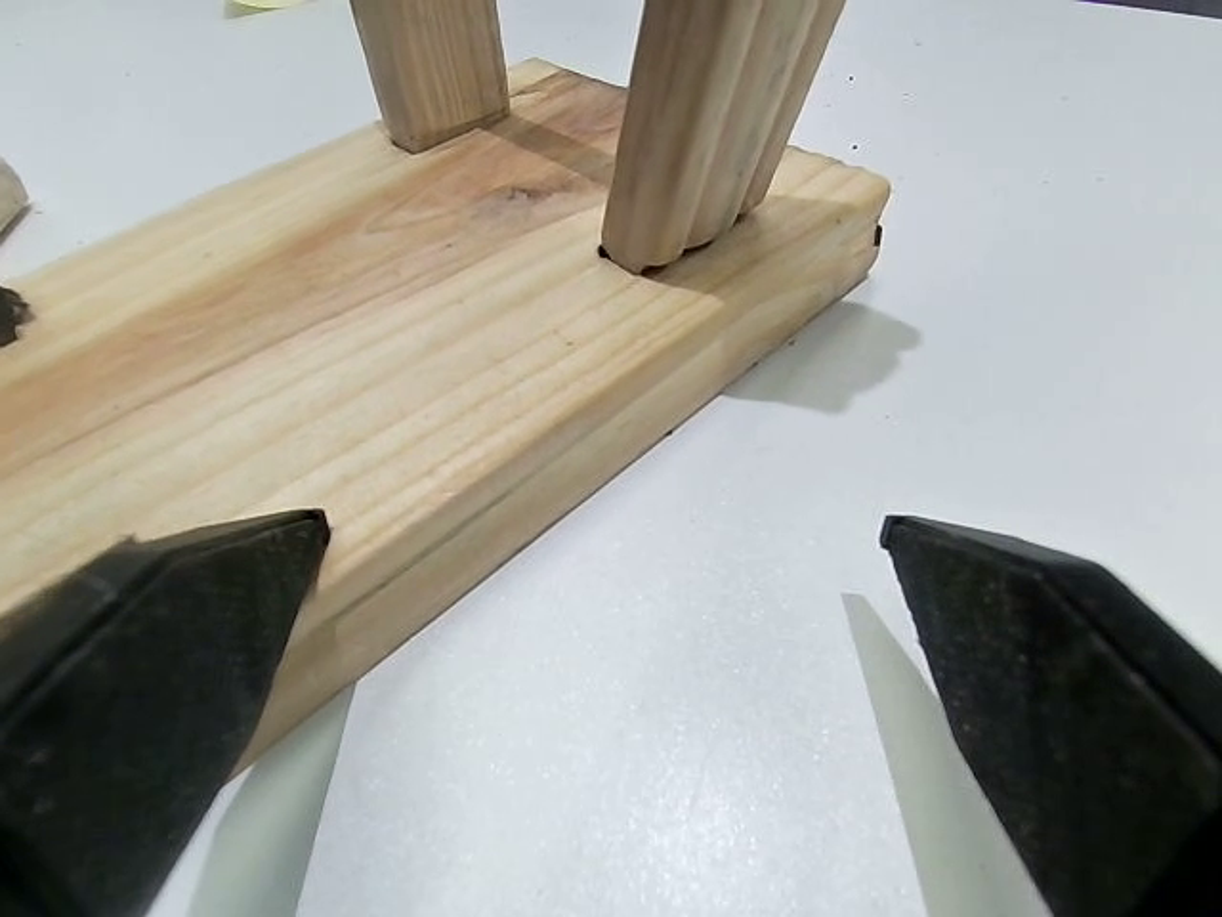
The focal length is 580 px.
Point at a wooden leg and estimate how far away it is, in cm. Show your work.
Location: (434, 56)
Edge pixels: (372, 78), (502, 58)
Apparent span = √((502 − 372)² + (78 − 58)²) = 132 px
Actual span ≈ 3.8 cm
Depth = focal length × actual span ÷ apparent span = 580 × 3.8 ÷ 132 = 16.7 cm
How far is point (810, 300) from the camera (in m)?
0.144
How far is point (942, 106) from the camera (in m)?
0.211
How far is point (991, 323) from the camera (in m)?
0.146
